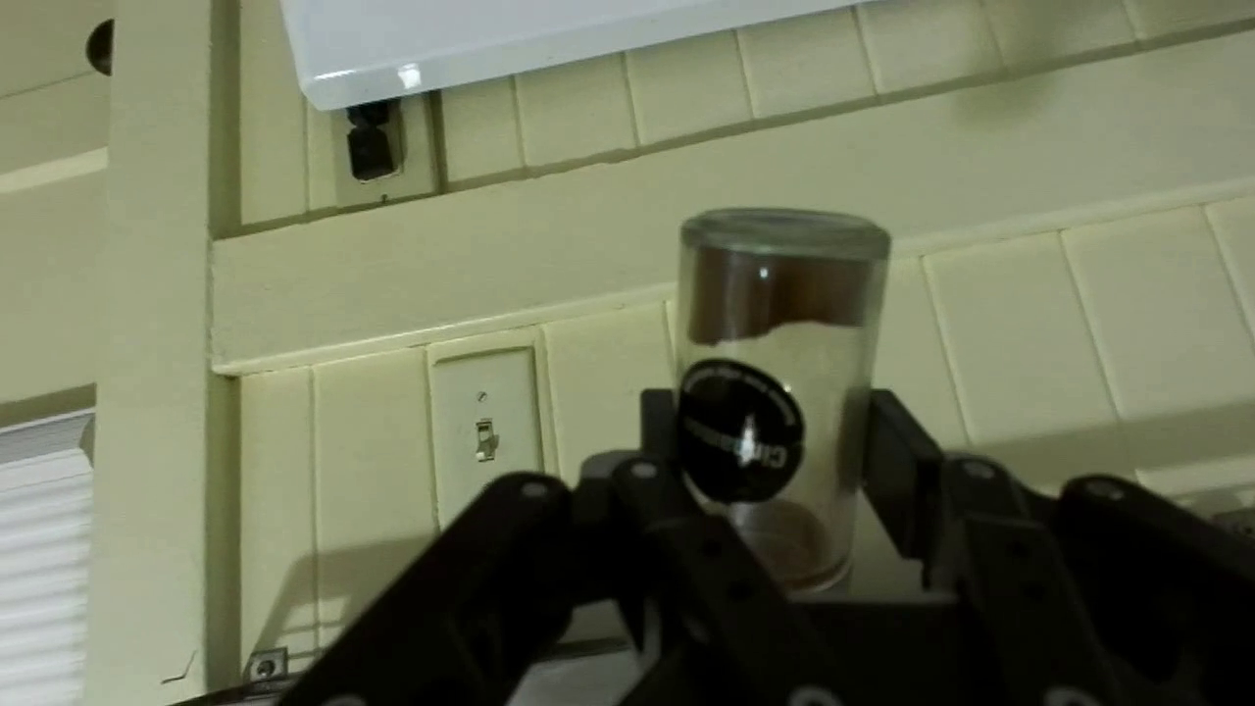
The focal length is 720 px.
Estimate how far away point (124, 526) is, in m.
0.474
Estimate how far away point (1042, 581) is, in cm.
9.0
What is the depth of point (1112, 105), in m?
0.439
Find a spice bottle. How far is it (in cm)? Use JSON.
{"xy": [784, 363], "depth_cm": 13.6}
